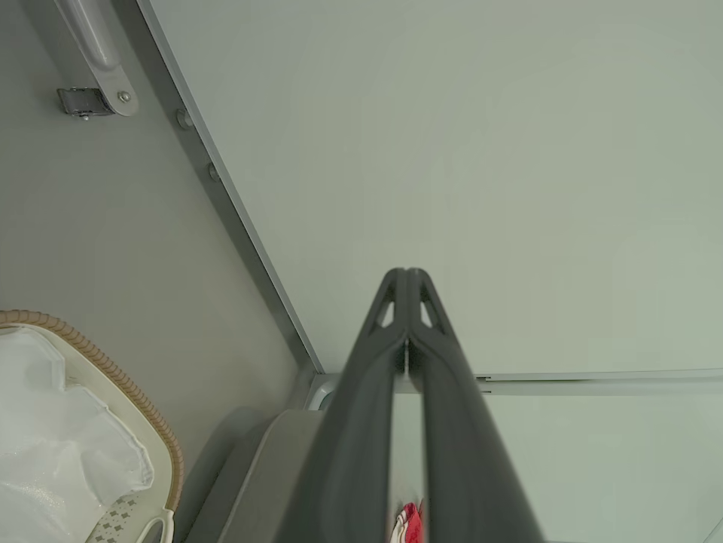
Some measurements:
Seen from the camera, the point at [313, 158] lies at a depth of 24 inches.
Comparing how far the point at [81, 159] and the point at [581, 40] are from the camera, the farther is the point at [81, 159].
From where the picture was taken, the point at [192, 291] is about 27 inches away.
The distance between the camera and the point at [230, 29] comes out to 20 inches.
Of the point at [313, 275] and the point at [673, 515], the one sitting further away is the point at [673, 515].
The Euclidean distance from the point at [81, 159] to the point at [313, 275] measures 16 inches.
